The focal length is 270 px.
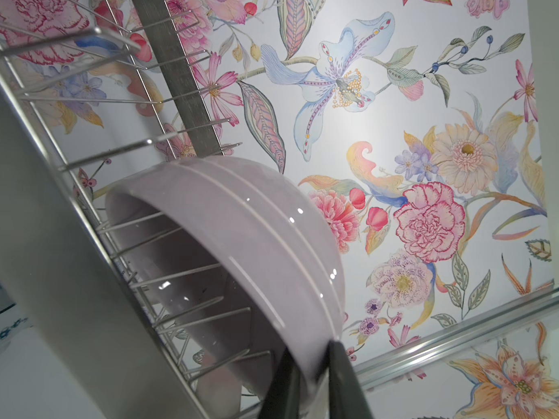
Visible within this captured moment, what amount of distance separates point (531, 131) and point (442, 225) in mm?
245

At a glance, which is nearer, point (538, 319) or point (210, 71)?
point (210, 71)

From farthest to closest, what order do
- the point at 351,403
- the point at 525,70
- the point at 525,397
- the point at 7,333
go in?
the point at 525,70 → the point at 525,397 → the point at 7,333 → the point at 351,403

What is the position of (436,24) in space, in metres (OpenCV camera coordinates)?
(0.275, -0.302, 0.434)

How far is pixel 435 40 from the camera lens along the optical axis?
0.440m

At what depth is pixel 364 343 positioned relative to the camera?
566mm

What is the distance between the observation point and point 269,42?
44.2 centimetres

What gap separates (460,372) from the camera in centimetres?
50.0

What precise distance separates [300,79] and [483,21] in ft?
1.123

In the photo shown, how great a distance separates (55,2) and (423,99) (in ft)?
1.945

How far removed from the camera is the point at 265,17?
0.433m

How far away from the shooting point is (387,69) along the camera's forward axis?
1.479 feet

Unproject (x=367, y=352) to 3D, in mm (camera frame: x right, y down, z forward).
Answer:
(189, 285, 570)

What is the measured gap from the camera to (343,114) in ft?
1.539

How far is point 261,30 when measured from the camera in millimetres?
437

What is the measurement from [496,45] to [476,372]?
22.66 inches

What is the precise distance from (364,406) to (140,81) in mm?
512

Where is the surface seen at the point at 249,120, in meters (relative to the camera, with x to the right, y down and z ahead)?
(-0.050, -0.144, 0.471)

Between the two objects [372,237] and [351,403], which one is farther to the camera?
[372,237]

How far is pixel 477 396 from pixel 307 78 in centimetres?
60.6

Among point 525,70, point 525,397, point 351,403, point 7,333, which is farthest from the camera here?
point 525,70

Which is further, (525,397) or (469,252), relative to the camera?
(469,252)

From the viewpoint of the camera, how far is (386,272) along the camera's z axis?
0.536 metres
